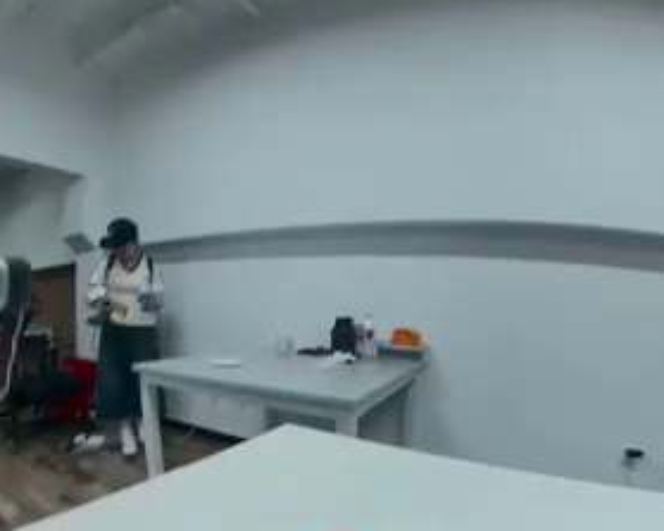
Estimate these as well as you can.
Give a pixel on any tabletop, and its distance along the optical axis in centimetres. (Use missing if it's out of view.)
(529, 513), 36 centimeters
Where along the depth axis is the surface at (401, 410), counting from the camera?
roughly 183 centimeters
